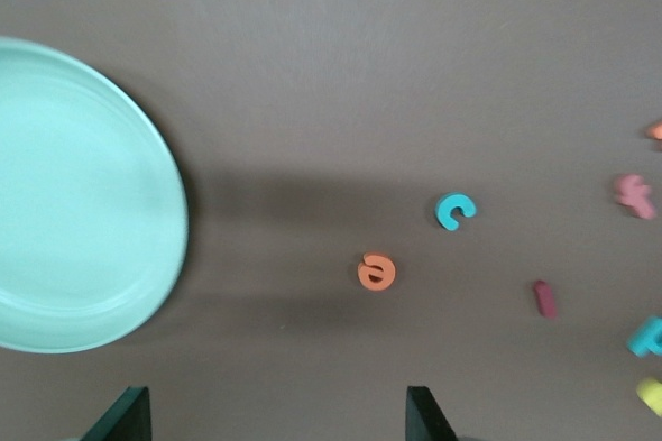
<question>Tell me whether the green plate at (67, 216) is left or right of the end effector. Format: JSON</question>
<answer>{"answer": "left"}</answer>
<question>vertical gripper-frame offset to the green plate? [centimeters] Format: JSON Count down as positive.</question>
<answer>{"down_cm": -6.1}</answer>
<question>In the approach direction, what's the distance between the fingertips and the green plate? [centimeters] Format: JSON</question>
<answer>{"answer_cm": 13.2}</answer>
